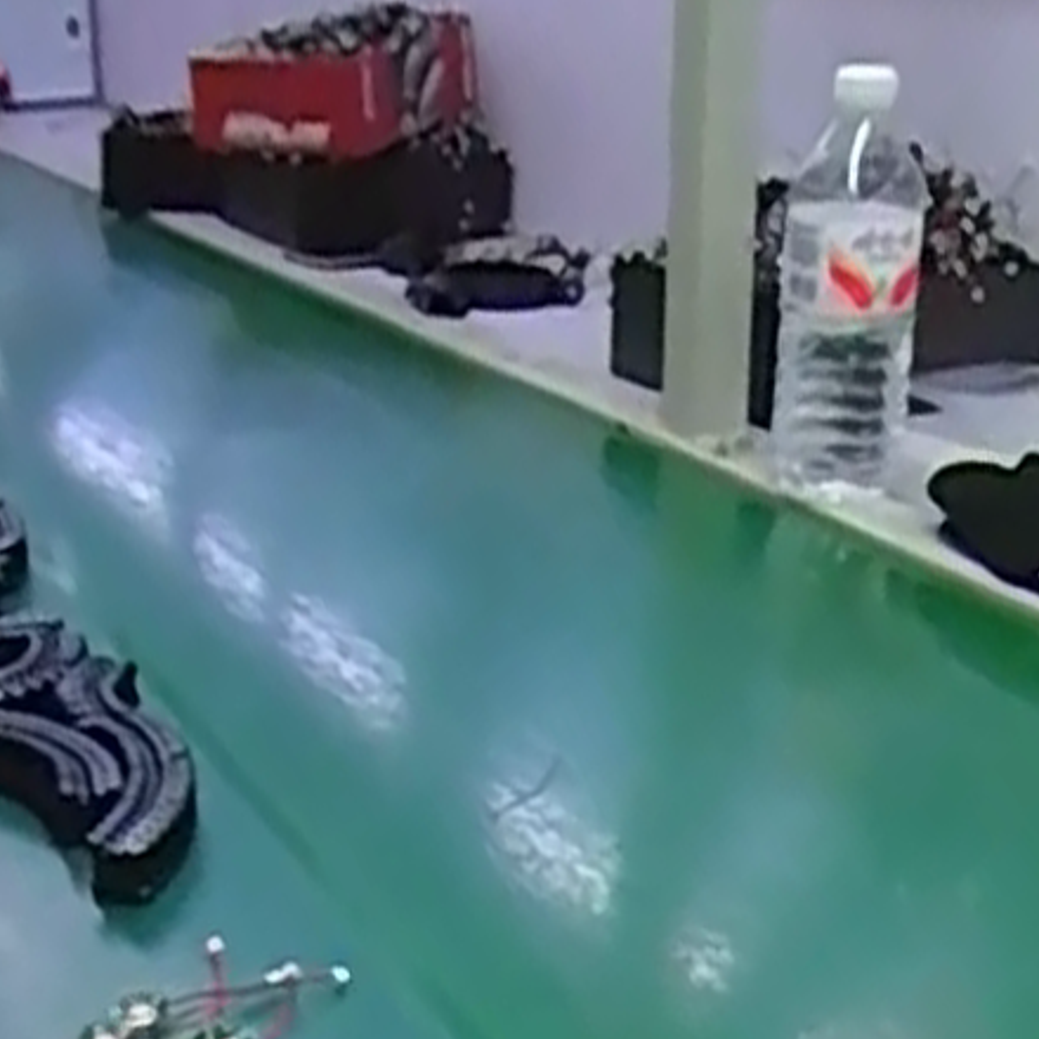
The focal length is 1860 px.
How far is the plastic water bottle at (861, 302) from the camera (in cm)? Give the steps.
Edge pixels: (872, 63), (829, 482)
True span ~ 23.1 cm
Span in the image = sqrt((872 - 829)**2 + (482 - 63)**2) = 421 px
Depth = focal length * true span / span in the image = 1860 * 23.1 / 421 = 102.1 cm
